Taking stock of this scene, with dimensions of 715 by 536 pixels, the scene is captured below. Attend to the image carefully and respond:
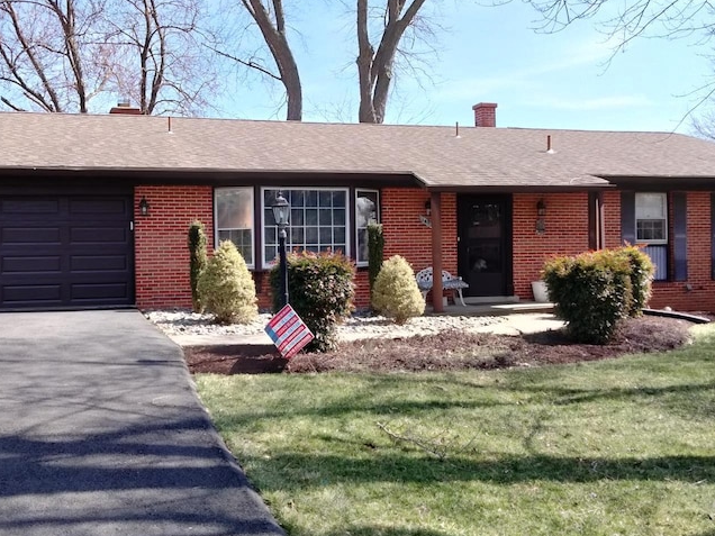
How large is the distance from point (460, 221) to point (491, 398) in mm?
8079

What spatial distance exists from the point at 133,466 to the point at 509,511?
2193mm

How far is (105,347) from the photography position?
321 inches

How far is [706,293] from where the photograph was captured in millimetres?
15425

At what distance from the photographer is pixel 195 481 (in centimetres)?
406

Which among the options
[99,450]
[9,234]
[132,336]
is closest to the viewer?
[99,450]

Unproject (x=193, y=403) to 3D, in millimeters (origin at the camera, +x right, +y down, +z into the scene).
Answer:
(-1343, 1114, 5795)

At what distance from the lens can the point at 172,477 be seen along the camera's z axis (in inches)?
162

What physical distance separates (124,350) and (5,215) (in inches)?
199

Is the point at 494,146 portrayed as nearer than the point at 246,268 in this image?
No

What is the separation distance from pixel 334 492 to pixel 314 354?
14.0ft

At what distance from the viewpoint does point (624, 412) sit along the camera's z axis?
239 inches

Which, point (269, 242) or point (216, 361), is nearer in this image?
point (216, 361)

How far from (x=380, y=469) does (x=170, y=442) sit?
4.69 feet

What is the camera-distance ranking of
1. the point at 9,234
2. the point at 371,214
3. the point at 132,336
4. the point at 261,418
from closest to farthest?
the point at 261,418
the point at 132,336
the point at 9,234
the point at 371,214

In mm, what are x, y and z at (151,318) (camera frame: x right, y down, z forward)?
(-3259, 798, 11085)

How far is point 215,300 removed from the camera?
34.8 feet

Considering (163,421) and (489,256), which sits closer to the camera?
(163,421)

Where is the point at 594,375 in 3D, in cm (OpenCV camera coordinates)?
(238, 109, 751)

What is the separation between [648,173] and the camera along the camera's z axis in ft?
48.7

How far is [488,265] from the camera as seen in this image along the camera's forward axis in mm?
14485

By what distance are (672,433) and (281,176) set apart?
8606 mm

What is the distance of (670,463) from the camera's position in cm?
480
